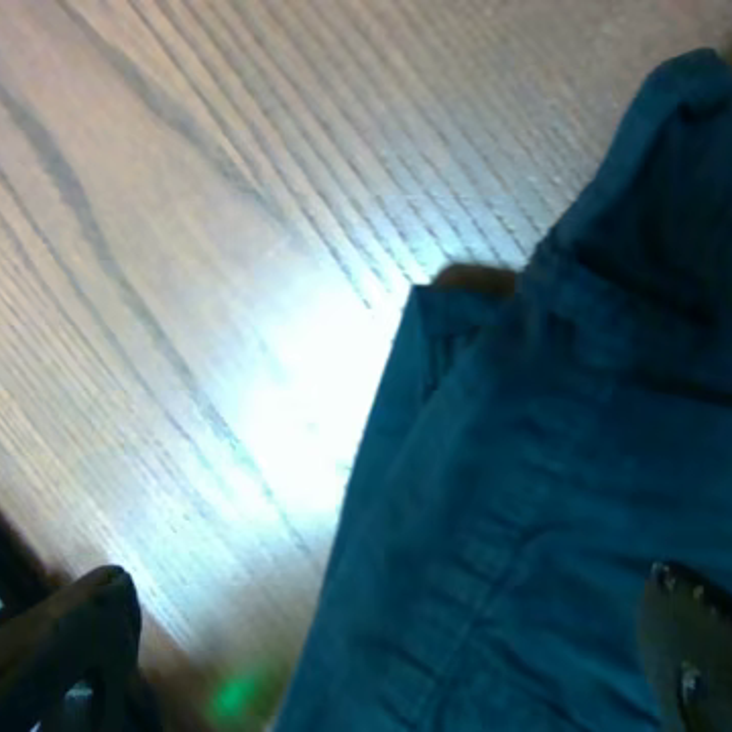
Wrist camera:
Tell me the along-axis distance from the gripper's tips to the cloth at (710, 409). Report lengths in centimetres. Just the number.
6.4
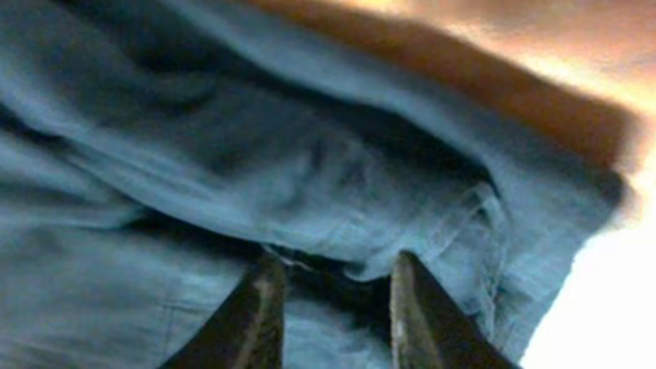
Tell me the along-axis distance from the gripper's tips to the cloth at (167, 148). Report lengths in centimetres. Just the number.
6.2
